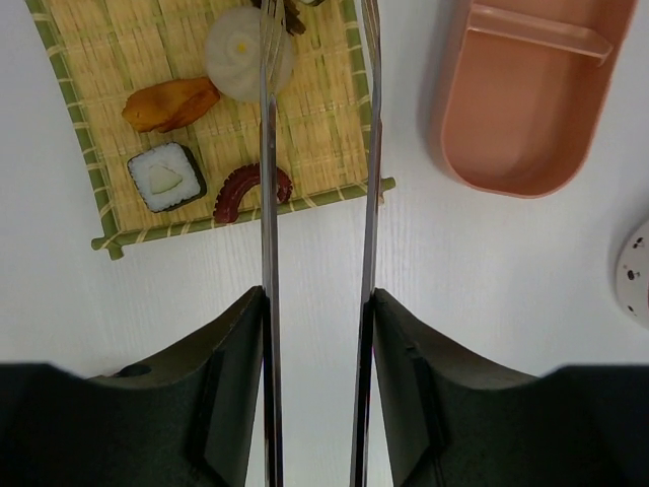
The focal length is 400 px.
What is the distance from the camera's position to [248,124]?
0.948 ft

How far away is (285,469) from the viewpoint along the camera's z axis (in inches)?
14.55

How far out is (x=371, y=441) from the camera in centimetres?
36.3

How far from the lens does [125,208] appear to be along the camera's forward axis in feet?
0.958

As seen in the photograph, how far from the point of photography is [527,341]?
342 mm

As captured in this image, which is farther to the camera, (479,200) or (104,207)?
(479,200)

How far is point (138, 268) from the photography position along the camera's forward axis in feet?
1.044

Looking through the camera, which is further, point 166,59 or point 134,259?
point 134,259

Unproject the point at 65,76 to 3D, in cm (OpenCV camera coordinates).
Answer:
(-18.2, -11.9, 27.2)

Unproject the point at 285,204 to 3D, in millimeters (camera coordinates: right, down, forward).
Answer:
(-31, -32, 298)

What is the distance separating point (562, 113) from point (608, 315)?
0.588 feet

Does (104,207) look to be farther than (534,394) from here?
Yes

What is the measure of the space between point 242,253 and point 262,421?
158 mm

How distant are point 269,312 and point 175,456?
0.264 ft

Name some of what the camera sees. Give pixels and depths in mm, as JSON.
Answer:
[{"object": "yellow mat", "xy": [314, 122], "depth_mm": 287}, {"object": "dark red curl", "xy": [243, 192], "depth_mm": 289}, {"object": "sushi roll", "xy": [167, 175], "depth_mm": 271}]

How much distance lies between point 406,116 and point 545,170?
0.110m

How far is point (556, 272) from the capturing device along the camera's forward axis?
0.327 meters

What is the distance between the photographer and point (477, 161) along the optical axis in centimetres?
29.9
